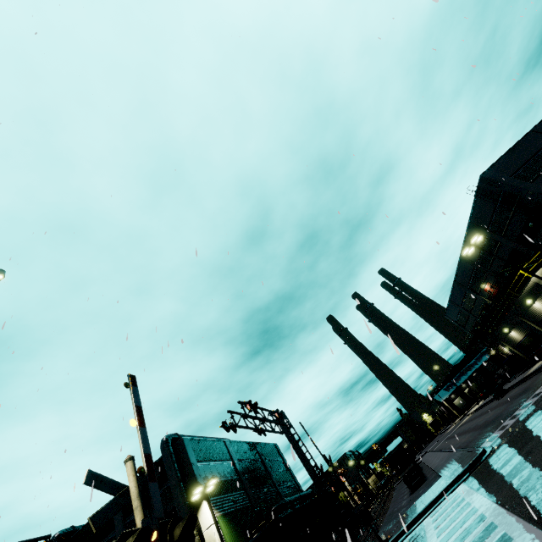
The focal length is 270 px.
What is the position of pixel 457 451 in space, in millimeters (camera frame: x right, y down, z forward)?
(15870, 15366, 23031)

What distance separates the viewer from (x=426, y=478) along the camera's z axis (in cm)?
3075

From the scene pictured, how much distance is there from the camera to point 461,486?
1408cm

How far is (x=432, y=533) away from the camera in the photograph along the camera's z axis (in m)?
11.4

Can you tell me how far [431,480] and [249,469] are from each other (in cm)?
2006

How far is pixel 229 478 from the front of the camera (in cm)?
2872

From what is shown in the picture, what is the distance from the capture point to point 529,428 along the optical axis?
12.9 metres

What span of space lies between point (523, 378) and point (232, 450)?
3409 cm

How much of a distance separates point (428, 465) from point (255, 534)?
2482 centimetres

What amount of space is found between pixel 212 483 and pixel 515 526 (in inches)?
924

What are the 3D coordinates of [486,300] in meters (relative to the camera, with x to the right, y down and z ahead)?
(35.57, 4.82, 44.72)

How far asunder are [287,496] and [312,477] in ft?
79.6

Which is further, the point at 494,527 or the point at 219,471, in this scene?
the point at 219,471

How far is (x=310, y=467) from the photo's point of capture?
18469 mm

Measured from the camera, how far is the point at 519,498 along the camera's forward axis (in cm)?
774

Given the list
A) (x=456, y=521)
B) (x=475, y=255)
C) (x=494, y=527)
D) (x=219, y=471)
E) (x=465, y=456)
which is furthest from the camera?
(x=475, y=255)

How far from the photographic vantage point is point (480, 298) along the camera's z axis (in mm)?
45656

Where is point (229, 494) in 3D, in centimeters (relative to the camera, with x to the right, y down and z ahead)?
(-415, 2212, 2686)

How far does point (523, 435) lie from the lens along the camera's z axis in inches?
498

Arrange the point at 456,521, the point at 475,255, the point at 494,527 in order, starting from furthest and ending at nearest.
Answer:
the point at 475,255 → the point at 456,521 → the point at 494,527

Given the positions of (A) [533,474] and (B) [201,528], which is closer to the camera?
(A) [533,474]

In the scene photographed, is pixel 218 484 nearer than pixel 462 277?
Yes

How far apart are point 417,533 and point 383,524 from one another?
14670 millimetres
